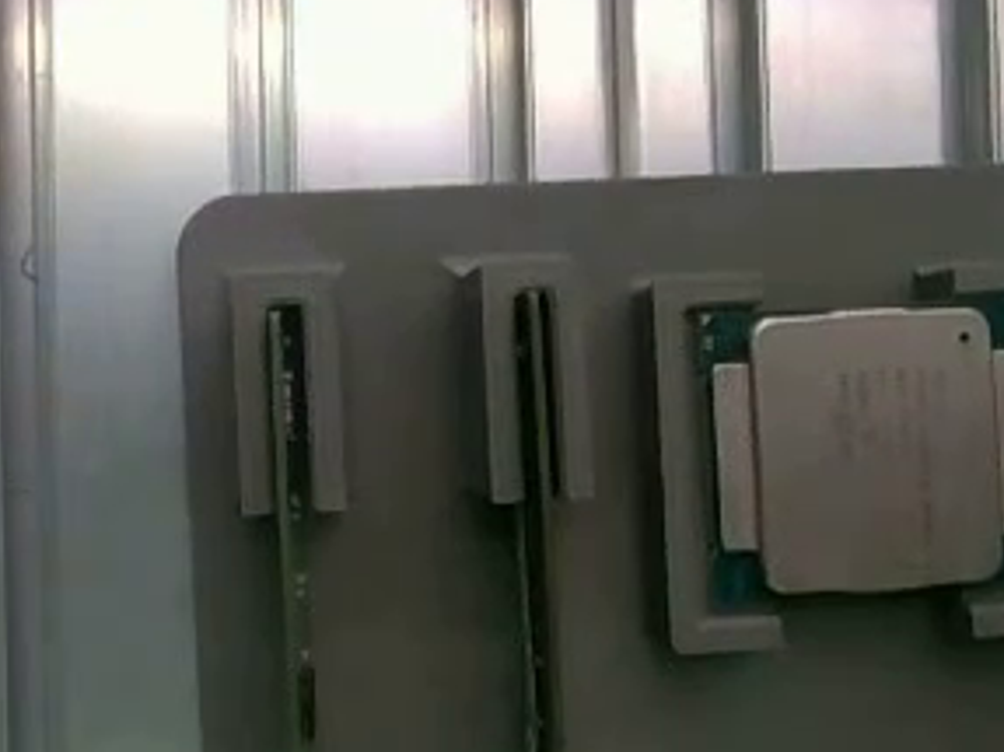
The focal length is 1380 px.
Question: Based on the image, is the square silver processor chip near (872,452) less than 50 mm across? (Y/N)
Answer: Y

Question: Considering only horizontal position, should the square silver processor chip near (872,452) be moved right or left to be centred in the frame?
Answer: left

